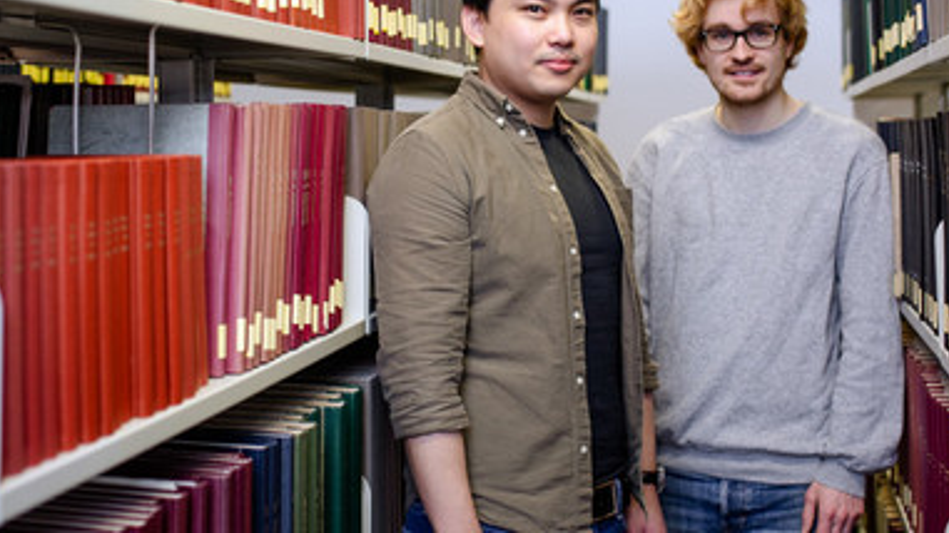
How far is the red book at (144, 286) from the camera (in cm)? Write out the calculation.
Edges: (141, 156), (146, 415)
Actual size ≈ 27.7 cm
Size in pixels = √((146 - 141)² + (415 - 156)²) = 259 px
Focal length ≈ 1040 px
Depth = focal length × actual size / size in pixels = 1040 × 27.7 / 259 = 111.2 cm
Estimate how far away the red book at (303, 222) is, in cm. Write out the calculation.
Edges: (303, 104), (303, 342)
Actual size ≈ 34.0 cm
Size in pixels = 342 - 104 = 238 px
Depth = focal length × actual size / size in pixels = 1040 × 34.0 / 238 = 148.6 cm
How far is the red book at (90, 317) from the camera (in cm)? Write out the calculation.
Edges: (88, 158), (94, 440)
Actual size ≈ 27.9 cm
Size in pixels = √((94 - 88)² + (440 - 158)²) = 282 px
Depth = focal length × actual size / size in pixels = 1040 × 27.9 / 282 = 102.9 cm
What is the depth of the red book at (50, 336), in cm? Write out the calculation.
Edges: (52, 158), (52, 455)
Actual size ≈ 27.4 cm
Size in pixels = 455 - 158 = 297 px
Depth = focal length × actual size / size in pixels = 1040 × 27.4 / 297 = 95.9 cm
